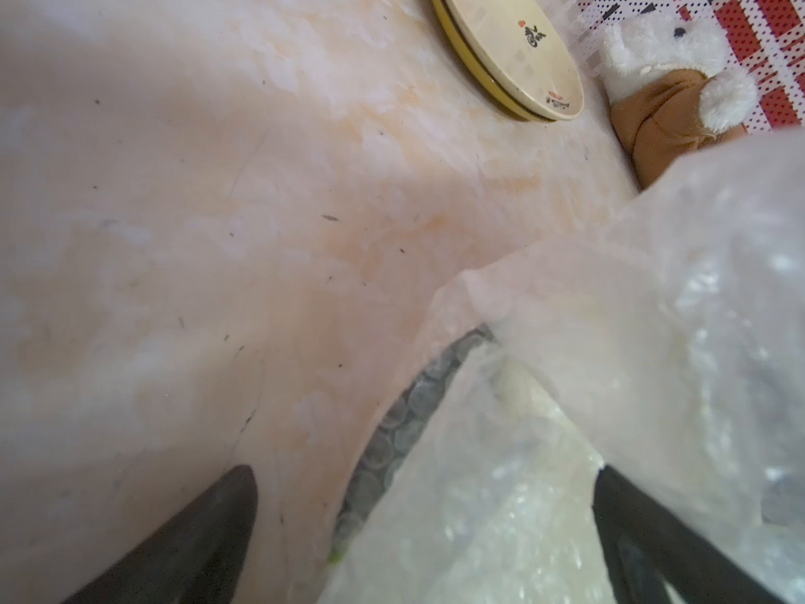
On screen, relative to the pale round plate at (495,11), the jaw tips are lower.
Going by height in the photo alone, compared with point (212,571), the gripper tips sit higher.
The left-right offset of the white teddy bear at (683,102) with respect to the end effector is 0.252m to the right.
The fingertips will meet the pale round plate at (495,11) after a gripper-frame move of 0.054m to the right, 0.141m up and 0.251m forward.
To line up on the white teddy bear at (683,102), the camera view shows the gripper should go up.
